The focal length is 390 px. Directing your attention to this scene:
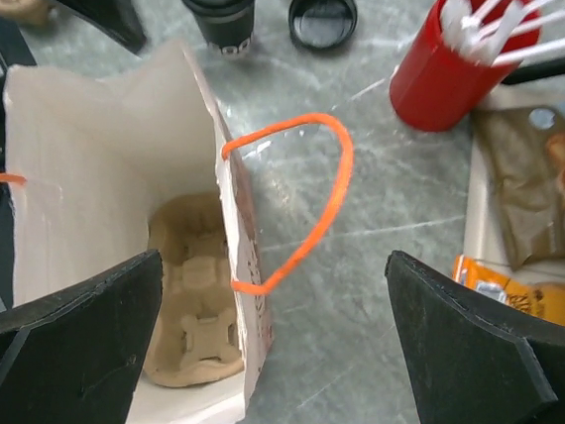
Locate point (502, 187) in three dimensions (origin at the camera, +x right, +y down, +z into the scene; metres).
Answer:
(0.253, -0.028, 0.442)

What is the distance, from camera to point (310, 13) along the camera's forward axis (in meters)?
0.527

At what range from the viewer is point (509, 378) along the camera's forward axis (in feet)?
0.215

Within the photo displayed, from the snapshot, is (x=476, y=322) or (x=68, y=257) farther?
(x=68, y=257)

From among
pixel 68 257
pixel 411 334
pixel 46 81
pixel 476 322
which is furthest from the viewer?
pixel 68 257

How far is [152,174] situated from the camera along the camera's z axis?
38.2 cm

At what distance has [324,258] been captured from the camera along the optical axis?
1.551 ft

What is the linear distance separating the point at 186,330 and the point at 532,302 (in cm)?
35.2

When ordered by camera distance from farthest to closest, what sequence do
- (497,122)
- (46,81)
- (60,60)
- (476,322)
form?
(60,60) → (497,122) → (46,81) → (476,322)

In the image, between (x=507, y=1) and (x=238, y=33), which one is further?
(x=238, y=33)

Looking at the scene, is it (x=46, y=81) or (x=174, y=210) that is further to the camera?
(x=174, y=210)

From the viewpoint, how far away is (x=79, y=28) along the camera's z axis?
0.534 meters

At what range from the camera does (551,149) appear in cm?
42.7

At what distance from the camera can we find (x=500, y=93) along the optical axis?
0.485 meters

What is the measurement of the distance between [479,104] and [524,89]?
69mm

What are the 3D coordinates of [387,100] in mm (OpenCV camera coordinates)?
(139, -148, 514)

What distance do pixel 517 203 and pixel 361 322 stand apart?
0.223m

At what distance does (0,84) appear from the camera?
1.690 ft

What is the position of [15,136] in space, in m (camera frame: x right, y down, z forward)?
(-0.157, -0.045, 0.229)

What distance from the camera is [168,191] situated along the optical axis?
43.6 cm

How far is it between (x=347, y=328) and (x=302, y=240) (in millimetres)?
116

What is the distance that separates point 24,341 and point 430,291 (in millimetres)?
92

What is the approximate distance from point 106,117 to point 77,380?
221 millimetres
